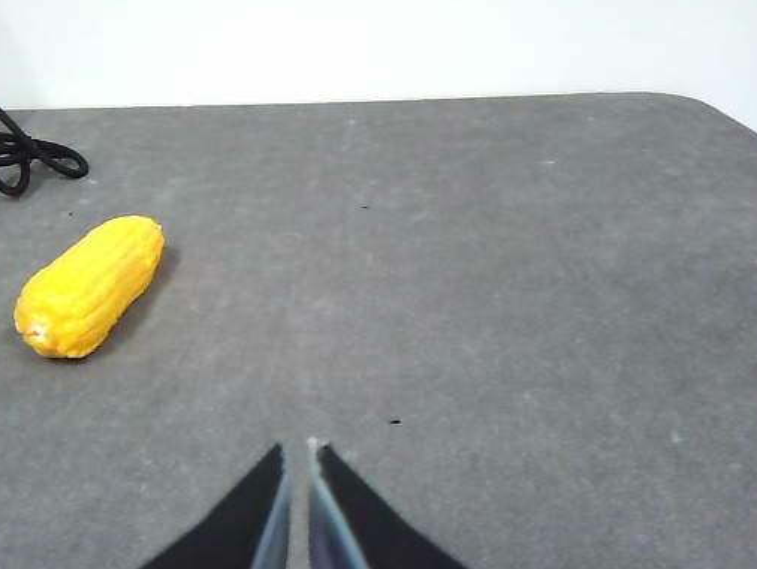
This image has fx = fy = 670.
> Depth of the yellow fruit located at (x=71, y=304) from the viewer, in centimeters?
The yellow fruit located at (x=71, y=304) appears at a camera distance of 33.8 cm.
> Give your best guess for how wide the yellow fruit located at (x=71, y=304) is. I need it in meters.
The real-world width of the yellow fruit located at (x=71, y=304) is close to 0.044 m.
